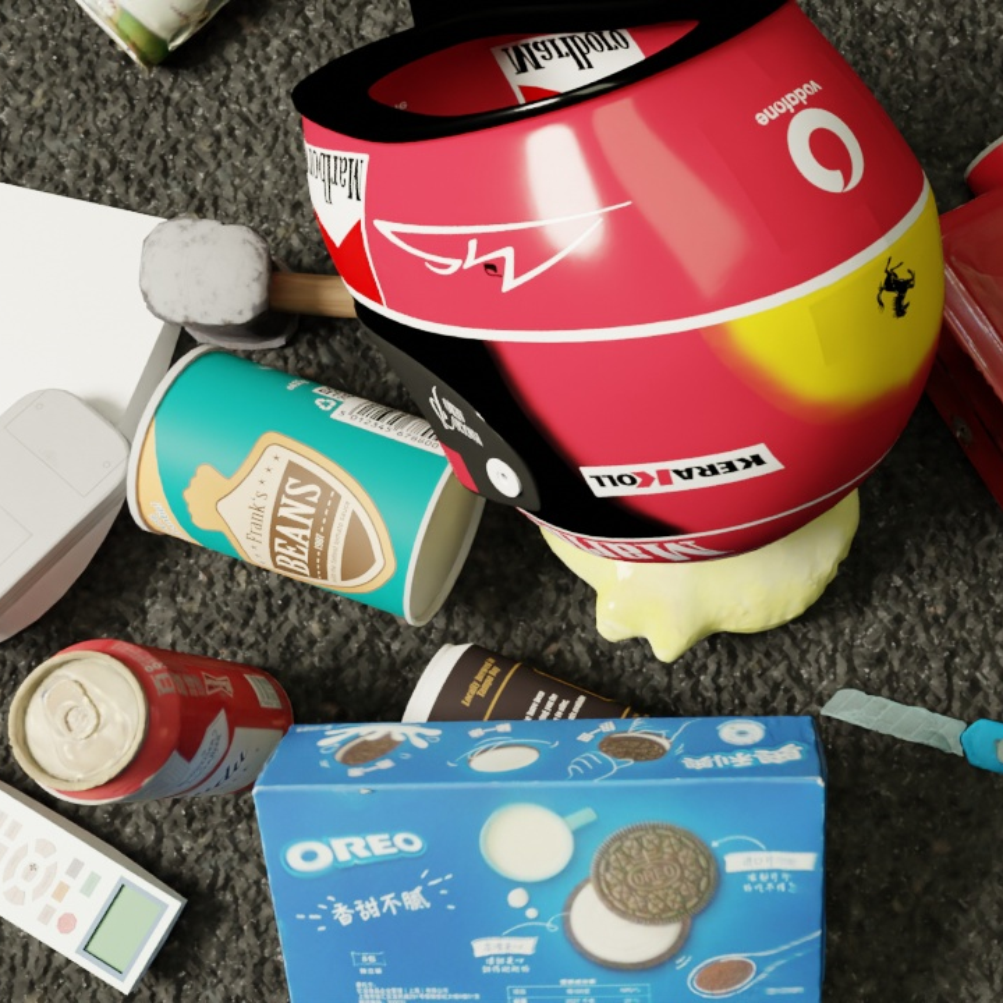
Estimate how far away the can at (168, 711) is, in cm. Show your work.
Endpoints: (8, 720), (293, 720)
Actual size ~ 13.0 cm
Size in the image = 293 - 8 = 285 px
Focal length ~ 1280 px
Depth = focal length * actual size / size in the image = 1280 * 13.0 / 285 = 58.4 cm
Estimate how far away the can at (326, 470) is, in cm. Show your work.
Endpoints: (139, 423), (473, 540)
Actual size ~ 17.6 cm
Size in the image = sqrt((473 - 139)**2 + (540 - 423)**2) = 354 px
Depth = focal length * actual size / size in the image = 1280 * 17.6 / 354 = 63.6 cm
